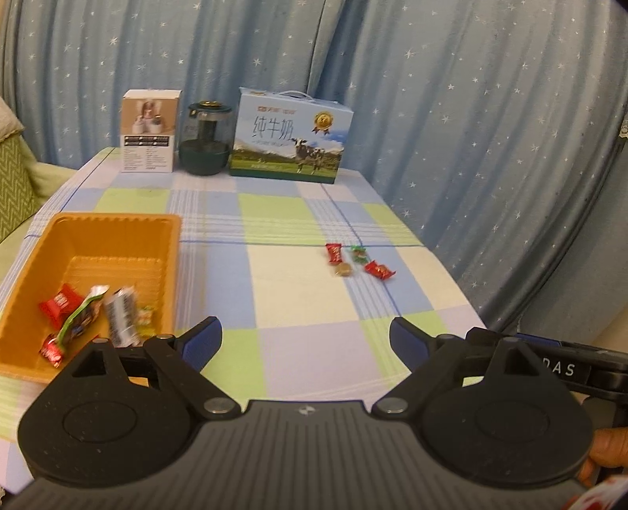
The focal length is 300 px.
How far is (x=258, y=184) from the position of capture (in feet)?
2.192

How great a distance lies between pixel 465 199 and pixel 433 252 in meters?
0.285

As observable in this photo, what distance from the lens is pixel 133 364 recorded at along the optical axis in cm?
8.0

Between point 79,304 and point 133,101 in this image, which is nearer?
point 79,304

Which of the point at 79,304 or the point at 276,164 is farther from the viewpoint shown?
the point at 276,164

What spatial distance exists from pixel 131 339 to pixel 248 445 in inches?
11.18

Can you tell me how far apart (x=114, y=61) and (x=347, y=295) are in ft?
3.535

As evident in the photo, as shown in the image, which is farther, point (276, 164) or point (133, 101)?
point (276, 164)

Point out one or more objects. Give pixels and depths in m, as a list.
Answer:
- table [274, 276]: 0.445 m

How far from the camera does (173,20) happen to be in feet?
2.084

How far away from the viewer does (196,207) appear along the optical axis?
53.3 centimetres

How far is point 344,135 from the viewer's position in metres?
0.693

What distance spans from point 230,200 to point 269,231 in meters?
0.126

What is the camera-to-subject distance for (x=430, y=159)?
913 millimetres

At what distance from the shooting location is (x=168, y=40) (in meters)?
0.679

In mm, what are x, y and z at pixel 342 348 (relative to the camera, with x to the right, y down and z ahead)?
(38, 121, 368)

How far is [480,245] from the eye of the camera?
112.3cm

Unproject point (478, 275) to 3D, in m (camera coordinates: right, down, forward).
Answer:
(0.729, 0.095, 1.162)
